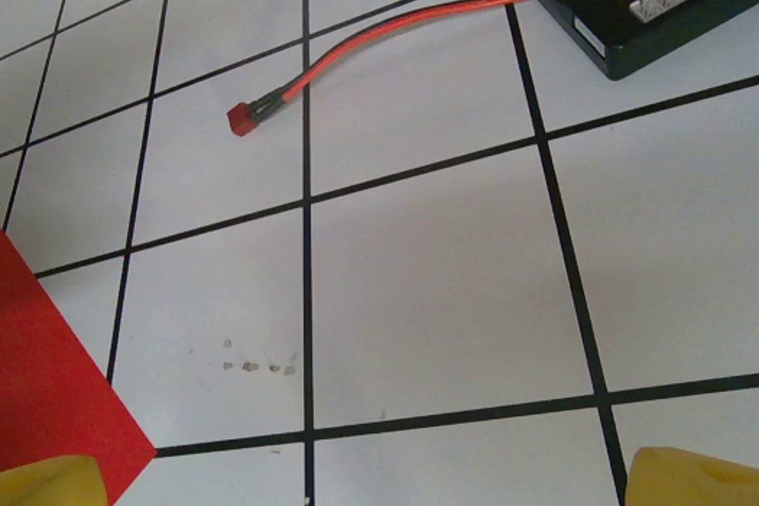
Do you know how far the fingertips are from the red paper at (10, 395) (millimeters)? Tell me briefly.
Close to 250 mm.
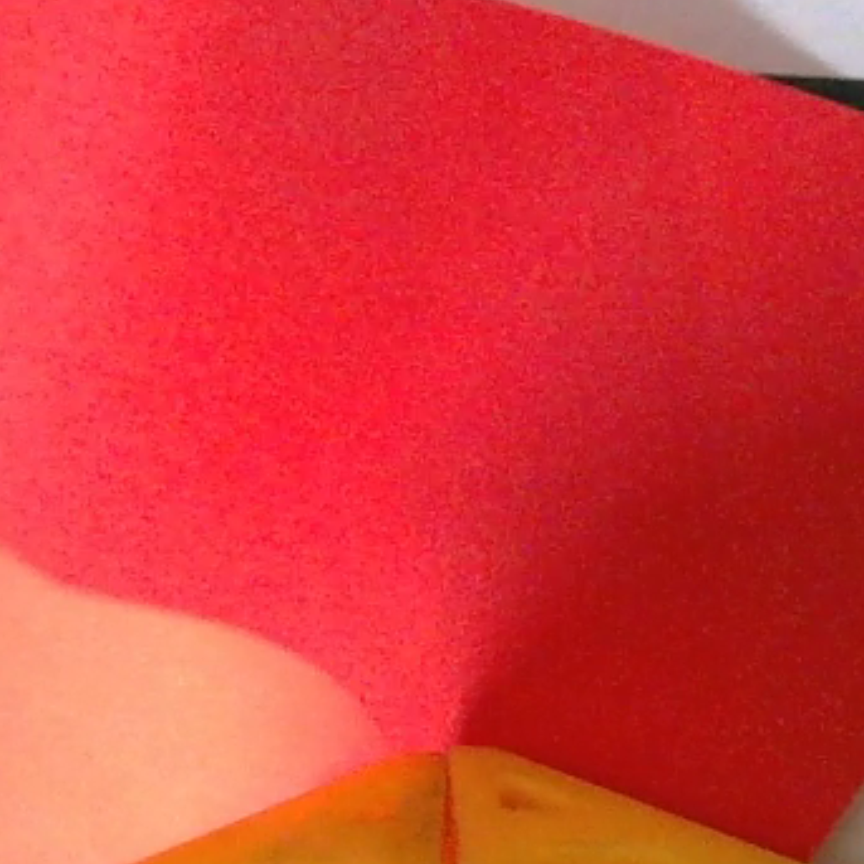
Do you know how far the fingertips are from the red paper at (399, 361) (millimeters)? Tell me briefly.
Close to 42 mm.
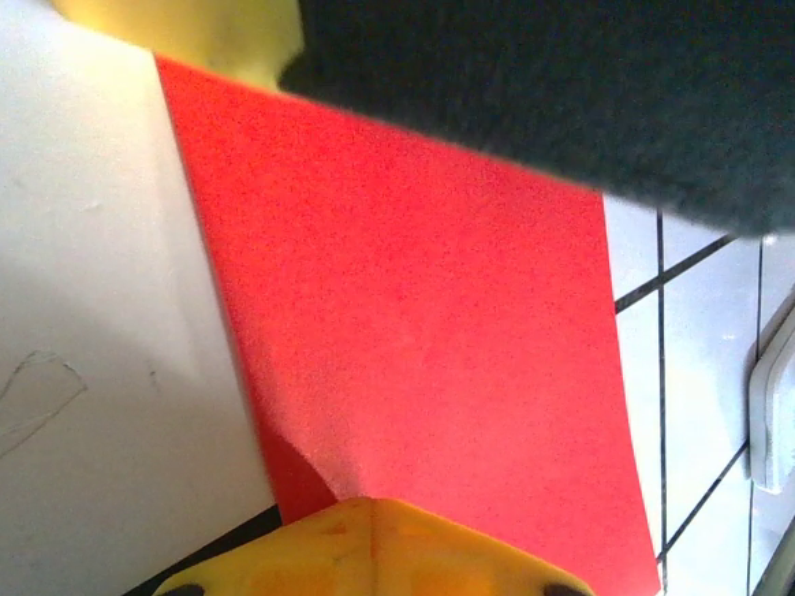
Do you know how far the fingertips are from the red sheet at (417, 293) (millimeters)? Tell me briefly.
Close to 42 mm.
